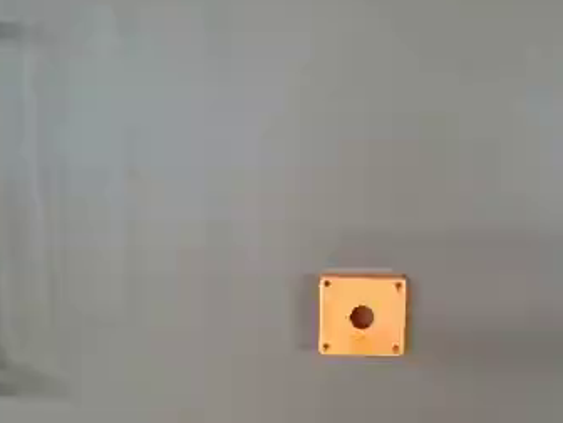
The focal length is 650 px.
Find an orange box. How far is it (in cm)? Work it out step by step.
Location: (362, 308)
Opposite edges: (320, 314), (406, 314)
Span in the image = 406 - 320 = 86 px
Real span ≈ 7.7 cm
Depth = focal length * real span / span in the image = 650 * 7.7 / 86 = 58.2 cm
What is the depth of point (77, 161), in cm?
58.8
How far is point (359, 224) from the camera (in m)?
0.602
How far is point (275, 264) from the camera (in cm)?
60.9
